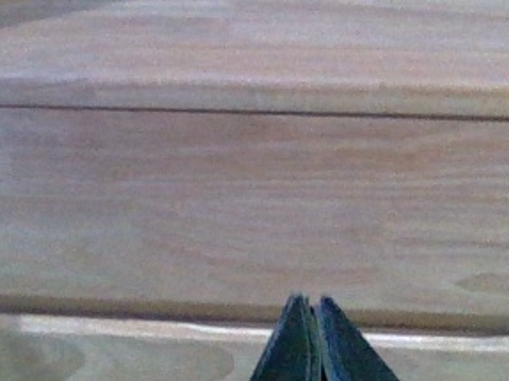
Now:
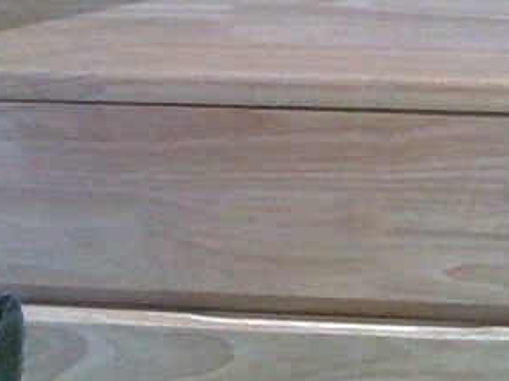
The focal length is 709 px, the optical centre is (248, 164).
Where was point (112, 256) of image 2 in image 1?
[107, 265]
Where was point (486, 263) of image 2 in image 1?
[499, 273]
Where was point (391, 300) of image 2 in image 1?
[398, 310]
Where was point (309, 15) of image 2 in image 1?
[312, 12]
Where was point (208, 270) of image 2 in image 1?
[207, 280]
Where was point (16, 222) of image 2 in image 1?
[7, 231]
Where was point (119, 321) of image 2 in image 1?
[116, 332]
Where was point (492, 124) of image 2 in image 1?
[506, 130]
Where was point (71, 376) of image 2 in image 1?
out of view
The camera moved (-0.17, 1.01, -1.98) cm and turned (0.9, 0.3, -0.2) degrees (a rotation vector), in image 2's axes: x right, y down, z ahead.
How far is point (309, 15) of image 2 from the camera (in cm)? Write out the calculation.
In image 1: (312, 12)
Lens distortion: small
Without the rotation = (312, 12) rotated by (-0.9, -0.3, 0.2) degrees = (309, 24)
Disparity in y = 24 − 15 = 9 px, too small to triangulate
Estimated depth ≈ 44.8 cm
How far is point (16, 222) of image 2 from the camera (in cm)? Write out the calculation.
In image 1: (7, 231)
Lens distortion: small
Without the rotation = (7, 231) rotated by (-0.9, -0.3, 0.2) degrees = (2, 242)
Disparity in y = 242 − 222 = 20 px
Pixels from centre = 242 − 164 = 78 px
Depth = (focal length × move down − pixels from centre × move ahead) ÷ disparity = (709 × 1.01 − 78 × (-1.98)) ÷ 20 = (716.09 − (-154.44)) ÷ 20 = 870.53 ÷ 20 = 43.5 cm
